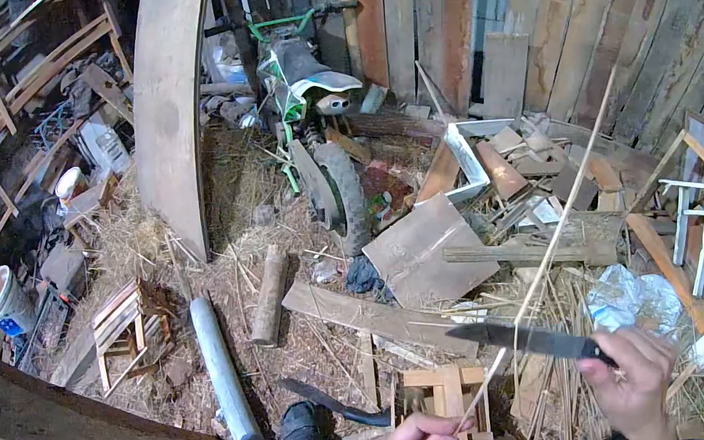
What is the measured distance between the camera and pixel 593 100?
3.546 ft

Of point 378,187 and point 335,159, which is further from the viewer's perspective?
point 378,187

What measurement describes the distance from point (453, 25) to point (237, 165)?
39.08 inches

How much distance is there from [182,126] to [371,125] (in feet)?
2.536

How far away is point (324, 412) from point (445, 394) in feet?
1.119

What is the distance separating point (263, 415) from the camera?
78.8cm

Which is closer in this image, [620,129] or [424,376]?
[424,376]

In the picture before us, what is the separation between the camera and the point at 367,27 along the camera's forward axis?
4.193 ft

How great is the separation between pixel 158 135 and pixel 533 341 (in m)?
1.352

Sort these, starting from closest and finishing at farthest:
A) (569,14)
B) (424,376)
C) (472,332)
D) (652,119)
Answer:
(472,332), (424,376), (569,14), (652,119)

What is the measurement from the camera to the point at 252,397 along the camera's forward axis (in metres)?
0.823

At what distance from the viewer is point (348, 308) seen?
0.966m

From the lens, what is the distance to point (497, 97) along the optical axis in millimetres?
1260

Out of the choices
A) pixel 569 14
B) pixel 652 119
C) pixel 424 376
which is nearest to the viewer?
pixel 424 376

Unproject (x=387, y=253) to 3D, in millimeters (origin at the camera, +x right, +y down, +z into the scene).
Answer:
(101, 95, 983)

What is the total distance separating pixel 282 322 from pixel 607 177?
50.52 inches

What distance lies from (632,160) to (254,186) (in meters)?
1.597

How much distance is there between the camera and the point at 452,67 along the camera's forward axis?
1253mm

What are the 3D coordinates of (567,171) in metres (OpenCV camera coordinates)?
(0.814, -0.209, 1.121)

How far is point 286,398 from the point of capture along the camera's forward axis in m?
0.829

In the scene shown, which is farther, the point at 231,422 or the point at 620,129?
the point at 620,129

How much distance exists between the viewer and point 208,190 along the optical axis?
1286 millimetres

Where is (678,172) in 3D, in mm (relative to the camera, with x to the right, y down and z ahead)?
(1400, -267, 983)
